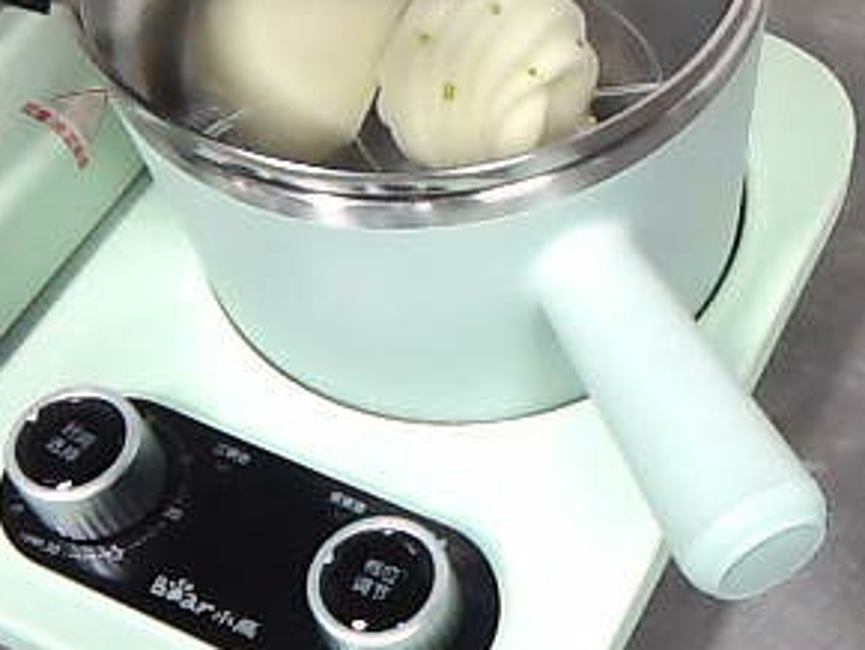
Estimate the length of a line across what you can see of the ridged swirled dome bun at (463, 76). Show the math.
Physical span ≈ 5.5 cm
Opposite edges: (378, 105), (590, 34)
Span in pixels = √((590 − 378)² + (105 − 34)²) = 224 px
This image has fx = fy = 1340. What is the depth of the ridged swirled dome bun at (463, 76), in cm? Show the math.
Depth = focal length × physical span / span in pixels = 1340 × 5.5 / 224 = 32.9 cm
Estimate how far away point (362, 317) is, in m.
0.305
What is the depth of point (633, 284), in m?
0.287
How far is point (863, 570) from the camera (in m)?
0.380
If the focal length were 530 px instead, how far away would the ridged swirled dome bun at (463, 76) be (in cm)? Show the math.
Depth = focal length × physical span / span in pixels = 530 × 5.5 / 224 = 13.0 cm
